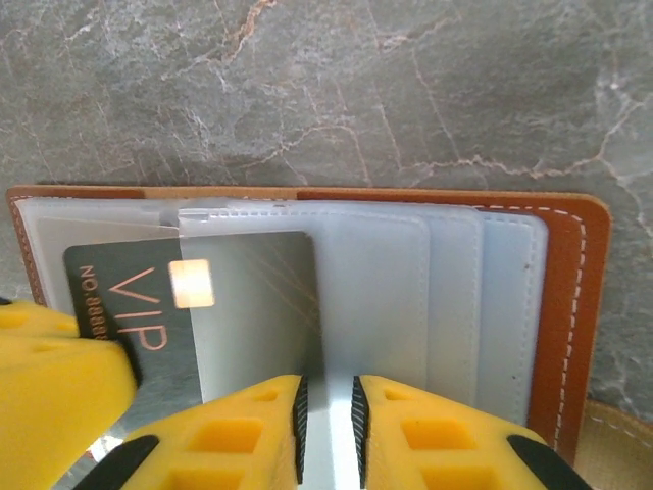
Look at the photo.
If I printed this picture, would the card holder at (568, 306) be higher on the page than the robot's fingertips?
Yes.

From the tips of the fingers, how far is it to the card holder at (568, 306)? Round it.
5 cm.

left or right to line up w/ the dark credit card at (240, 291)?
Left.

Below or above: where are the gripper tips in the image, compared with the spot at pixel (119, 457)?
Above.

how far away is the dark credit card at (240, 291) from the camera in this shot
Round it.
9 cm.

